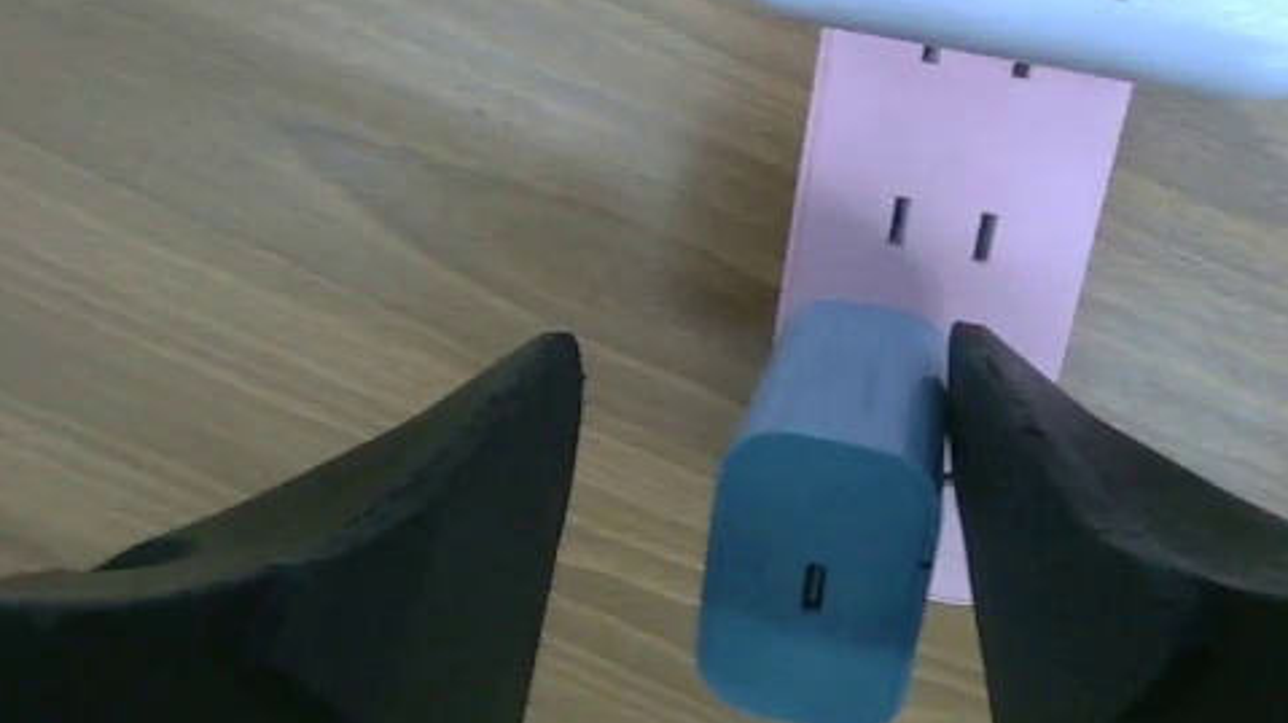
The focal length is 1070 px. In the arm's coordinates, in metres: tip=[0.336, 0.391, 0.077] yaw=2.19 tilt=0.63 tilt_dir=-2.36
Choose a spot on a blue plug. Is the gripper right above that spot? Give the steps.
Blue plug: pixel (821, 544)
Spot straight below the gripper: (761, 352)
Error right in the picture ≈ 0.011 m
Error up in the picture ≈ -0.014 m
Picture right, in the arm's axes = (cos(yaw), sin(yaw)) = (cos(2.19), sin(2.19)) = (-0.580, 0.814)
Picture up, in the arm's axes = (-sin(yaw), cos(yaw)) = (-0.814, -0.580)
Move = error right · picture right + error up · picture up = 0.011 · (-0.580, 0.814) + (-0.014) · (-0.814, -0.580) = (0.005, 0.017) m
New position = tip + move = (0.336, 0.391) + (0.005, 0.017) = (0.341, 0.408) m
Length of the move = √(0.005² + 0.017²) = 0.018 m
Lined up (within 0.02 m)? 0.018 < 0.02, so yes
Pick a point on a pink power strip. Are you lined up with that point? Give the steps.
Pink power strip: pixel (969, 194)
Spot straight below the gripper: (761, 352)
Error right in the picture ≈ 0.029 m
Error up in the picture ≈ 0.020 m
Picture right, in the arm's axes = (cos(yaw), sin(yaw)) = (cos(2.19), sin(2.19)) = (-0.580, 0.814)
Picture up, in the arm's axes = (-sin(yaw), cos(yaw)) = (-0.814, -0.580)
Move = error right · picture right + error up · picture up = 0.029 · (-0.580, 0.814) + 0.020 · (-0.814, -0.580) = (-0.033, 0.012) m
New position = tip + move = (0.336, 0.391) + (-0.033, 0.012) = (0.303, 0.403) m
Length of the move = √((-0.033)² + 0.012²) = 0.035 m
Lined up (within 0.02 m)? 0.035 ≥ 0.02, so no
